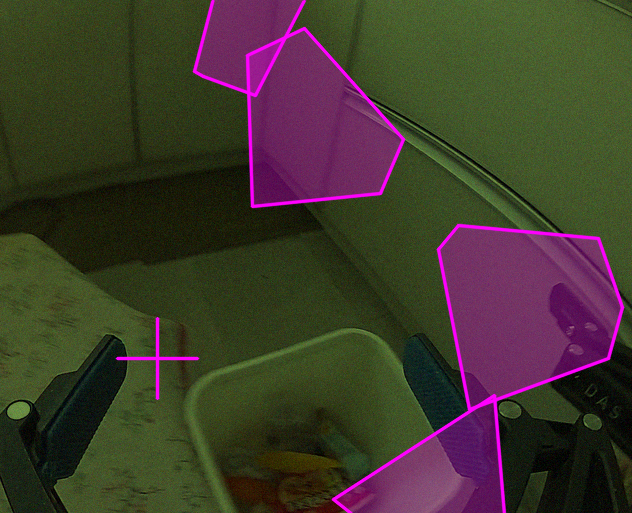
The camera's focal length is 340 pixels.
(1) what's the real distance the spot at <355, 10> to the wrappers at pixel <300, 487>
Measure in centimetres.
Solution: About 81 cm apart.
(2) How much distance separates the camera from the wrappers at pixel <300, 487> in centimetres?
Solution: That's 38 cm.
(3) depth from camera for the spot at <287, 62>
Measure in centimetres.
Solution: I'd estimate 81 cm.
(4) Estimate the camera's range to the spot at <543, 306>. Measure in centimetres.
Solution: Roughly 39 cm from the viewpoint.
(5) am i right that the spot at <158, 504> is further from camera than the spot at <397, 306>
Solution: No
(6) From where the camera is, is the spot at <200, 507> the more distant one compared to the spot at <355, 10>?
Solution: No
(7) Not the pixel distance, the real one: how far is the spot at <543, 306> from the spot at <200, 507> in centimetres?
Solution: I'd say 46 cm.
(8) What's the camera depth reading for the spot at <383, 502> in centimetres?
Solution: I'd say 37 cm.
